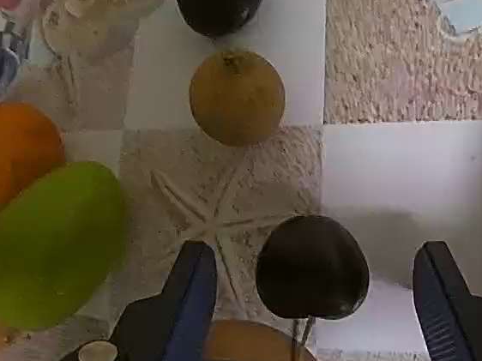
the brown fruit located at (233, 90), width
Answer in cm. Just the number. 2.5
How far does the green fruit located at (57, 241) sit from the brown fruit located at (233, 90)? Answer in cm. Just the number. 6.4
